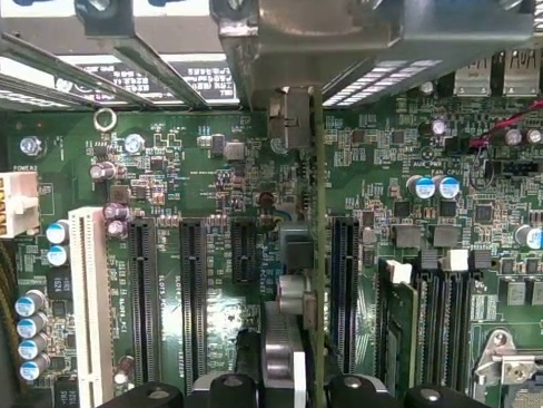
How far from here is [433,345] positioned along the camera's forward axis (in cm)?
18.4

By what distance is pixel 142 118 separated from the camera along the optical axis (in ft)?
0.563

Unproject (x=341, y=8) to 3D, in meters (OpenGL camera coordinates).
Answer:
(0.010, 0.029, -0.066)

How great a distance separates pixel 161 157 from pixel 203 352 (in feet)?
0.270

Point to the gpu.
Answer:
[303,255]

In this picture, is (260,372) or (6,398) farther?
(6,398)

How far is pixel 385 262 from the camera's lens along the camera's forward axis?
17.6 cm

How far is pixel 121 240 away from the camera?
175 mm

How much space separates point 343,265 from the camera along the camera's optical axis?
0.570 feet

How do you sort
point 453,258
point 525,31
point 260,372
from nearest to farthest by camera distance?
1. point 525,31
2. point 260,372
3. point 453,258

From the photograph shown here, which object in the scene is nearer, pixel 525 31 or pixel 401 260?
pixel 525 31

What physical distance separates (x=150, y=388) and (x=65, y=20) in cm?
14.7

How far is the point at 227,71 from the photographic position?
17.3cm

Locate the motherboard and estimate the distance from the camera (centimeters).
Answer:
[189, 173], 17.5 centimeters

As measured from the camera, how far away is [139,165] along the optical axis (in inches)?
6.83

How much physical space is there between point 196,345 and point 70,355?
54 millimetres

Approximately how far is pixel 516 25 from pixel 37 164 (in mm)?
168

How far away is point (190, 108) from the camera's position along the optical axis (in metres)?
0.173

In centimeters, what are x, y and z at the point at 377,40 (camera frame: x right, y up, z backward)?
(1.6, 2.5, -6.9)
